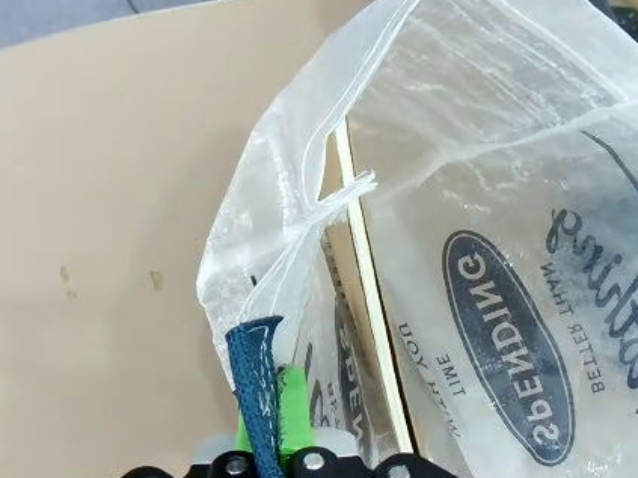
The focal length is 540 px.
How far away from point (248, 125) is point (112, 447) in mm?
230

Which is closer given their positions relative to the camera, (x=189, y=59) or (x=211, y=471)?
(x=211, y=471)

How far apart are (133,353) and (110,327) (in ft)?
0.070

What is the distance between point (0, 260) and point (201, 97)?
0.173 metres

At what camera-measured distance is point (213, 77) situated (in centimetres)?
36.8

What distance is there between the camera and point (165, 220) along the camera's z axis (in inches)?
13.42

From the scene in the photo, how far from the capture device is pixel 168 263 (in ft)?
1.103

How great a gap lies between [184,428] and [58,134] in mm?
210

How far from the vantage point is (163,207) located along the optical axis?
34.2cm

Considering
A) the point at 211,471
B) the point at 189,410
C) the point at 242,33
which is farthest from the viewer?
the point at 242,33

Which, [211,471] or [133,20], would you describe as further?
[133,20]

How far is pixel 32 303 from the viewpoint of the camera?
1.012 feet

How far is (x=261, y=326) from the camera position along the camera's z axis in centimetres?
12.4

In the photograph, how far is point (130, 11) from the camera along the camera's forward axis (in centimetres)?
129.9

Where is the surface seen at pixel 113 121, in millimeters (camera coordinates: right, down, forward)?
(-137, -81, 344)

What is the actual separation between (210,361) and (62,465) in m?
0.117

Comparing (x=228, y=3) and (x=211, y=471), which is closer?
(x=211, y=471)

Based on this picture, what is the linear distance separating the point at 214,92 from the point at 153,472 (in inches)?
12.07

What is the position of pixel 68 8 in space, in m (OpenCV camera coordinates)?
(-0.659, -0.624, 1.262)

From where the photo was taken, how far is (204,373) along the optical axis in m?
0.328

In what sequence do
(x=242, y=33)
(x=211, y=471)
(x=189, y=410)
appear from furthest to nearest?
(x=242, y=33), (x=189, y=410), (x=211, y=471)

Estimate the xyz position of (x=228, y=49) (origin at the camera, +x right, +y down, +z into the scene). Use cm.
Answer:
(-6.5, -13.8, 37.5)

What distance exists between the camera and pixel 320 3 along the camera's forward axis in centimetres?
40.1
